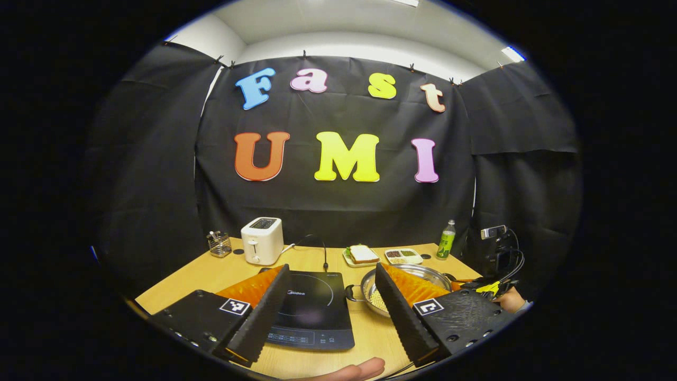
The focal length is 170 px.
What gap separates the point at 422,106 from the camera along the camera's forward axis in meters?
0.881

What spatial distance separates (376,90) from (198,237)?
1.445 metres

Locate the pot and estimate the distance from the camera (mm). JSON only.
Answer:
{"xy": [423, 271], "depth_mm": 423}

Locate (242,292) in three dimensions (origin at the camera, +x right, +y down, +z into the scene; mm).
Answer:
(-64, 78, 82)

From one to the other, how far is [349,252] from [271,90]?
1097mm

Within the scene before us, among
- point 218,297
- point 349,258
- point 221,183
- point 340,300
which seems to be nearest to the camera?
point 218,297

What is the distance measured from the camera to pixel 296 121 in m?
0.834

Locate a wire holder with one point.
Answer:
(217,243)

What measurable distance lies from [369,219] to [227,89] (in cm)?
128.2

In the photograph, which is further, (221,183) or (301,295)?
(221,183)

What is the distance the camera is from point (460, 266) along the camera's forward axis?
481 millimetres

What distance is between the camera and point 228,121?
29.39 inches

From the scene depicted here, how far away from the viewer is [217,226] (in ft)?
2.547

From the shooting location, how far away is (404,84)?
2.888 feet

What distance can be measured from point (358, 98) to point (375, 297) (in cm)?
107.4

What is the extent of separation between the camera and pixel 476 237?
2.504ft

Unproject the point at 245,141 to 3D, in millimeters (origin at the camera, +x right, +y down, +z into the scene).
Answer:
(-495, -310, 779)

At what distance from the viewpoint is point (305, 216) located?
86.1 cm

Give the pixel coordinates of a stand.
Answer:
(494, 233)

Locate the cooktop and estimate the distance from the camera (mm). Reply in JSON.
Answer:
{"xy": [312, 309], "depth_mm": 293}

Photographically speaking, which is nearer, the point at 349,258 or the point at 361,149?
the point at 349,258
